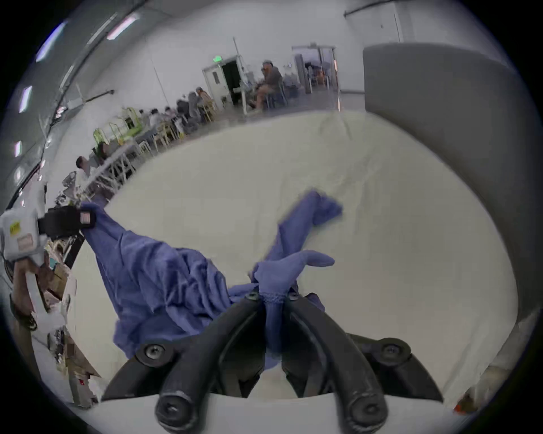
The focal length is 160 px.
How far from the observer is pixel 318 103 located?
3.576 m

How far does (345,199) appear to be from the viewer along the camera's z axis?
1.157 feet

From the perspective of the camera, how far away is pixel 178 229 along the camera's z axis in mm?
401

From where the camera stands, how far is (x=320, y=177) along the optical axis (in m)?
0.425

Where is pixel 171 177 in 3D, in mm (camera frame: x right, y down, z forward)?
(-475, -187, 656)

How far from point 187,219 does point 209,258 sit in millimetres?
167

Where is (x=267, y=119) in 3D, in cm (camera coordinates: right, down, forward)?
(-2.7, -67.0, 97.5)

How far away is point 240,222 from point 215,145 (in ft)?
2.117

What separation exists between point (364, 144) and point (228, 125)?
11.693ft

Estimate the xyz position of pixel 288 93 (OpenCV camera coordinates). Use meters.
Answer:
(0.547, -4.035, 4.233)

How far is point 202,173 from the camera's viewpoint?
594 mm

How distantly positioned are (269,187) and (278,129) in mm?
509

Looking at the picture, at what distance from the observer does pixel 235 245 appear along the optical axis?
1.080 ft

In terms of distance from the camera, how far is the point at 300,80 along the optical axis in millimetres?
4626

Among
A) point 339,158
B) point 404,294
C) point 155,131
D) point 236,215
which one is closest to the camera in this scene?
point 404,294

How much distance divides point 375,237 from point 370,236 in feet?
0.039

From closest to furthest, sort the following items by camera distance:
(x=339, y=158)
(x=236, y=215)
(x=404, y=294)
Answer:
(x=404, y=294) → (x=236, y=215) → (x=339, y=158)

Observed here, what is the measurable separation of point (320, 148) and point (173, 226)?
0.561 m

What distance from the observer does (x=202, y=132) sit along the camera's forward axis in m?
3.454

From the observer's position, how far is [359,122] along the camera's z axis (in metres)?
0.694

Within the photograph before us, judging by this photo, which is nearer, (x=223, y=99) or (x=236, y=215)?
(x=236, y=215)

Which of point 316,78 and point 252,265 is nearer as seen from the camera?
point 252,265

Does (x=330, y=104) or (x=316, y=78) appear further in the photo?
(x=316, y=78)
